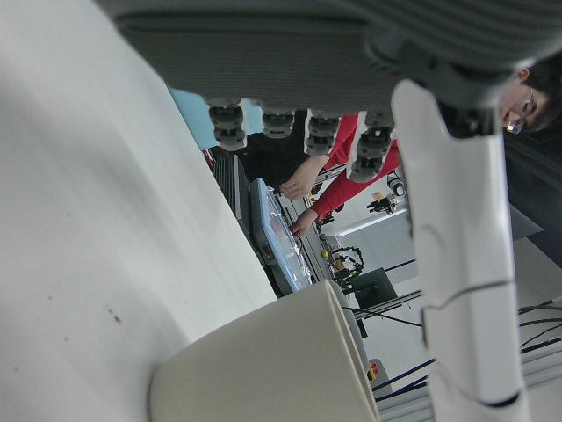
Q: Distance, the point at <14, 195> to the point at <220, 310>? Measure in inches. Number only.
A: 8.3
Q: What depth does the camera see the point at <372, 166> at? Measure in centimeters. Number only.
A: 16.5
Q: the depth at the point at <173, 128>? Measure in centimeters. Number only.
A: 41.8
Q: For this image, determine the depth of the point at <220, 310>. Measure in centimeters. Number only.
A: 34.9
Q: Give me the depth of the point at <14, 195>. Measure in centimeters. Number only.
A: 16.8
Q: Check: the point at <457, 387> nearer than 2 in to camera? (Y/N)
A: N
